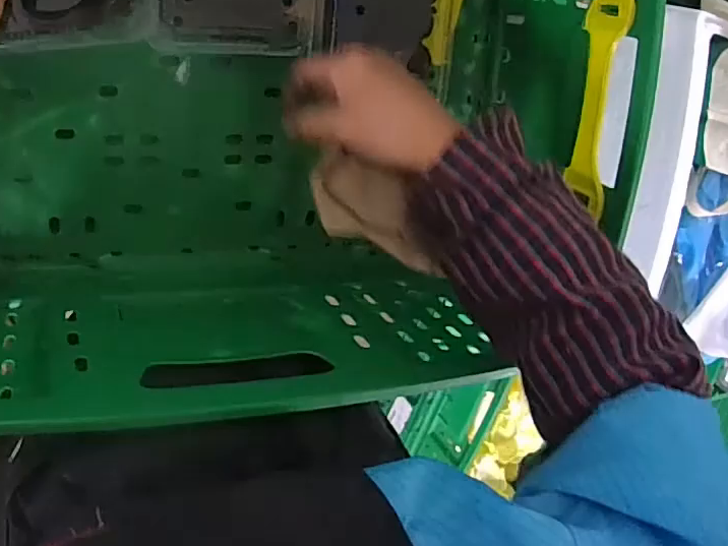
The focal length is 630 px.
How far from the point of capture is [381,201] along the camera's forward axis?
423mm

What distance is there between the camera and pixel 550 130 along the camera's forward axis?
0.53m

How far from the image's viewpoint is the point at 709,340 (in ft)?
2.33

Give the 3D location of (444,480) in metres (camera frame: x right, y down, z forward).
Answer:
(0.040, 0.089, 0.266)

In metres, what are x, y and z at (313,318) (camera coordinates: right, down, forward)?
(-0.040, 0.036, 0.496)

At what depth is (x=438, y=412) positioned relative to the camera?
1461 mm

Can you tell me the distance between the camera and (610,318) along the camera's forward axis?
0.35 metres

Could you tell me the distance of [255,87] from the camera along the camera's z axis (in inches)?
19.63

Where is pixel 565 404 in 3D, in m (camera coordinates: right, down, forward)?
(0.127, 0.078, 0.362)

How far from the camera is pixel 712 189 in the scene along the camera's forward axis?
674 millimetres

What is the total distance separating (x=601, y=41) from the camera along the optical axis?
455 millimetres

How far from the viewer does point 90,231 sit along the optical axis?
48.2 centimetres
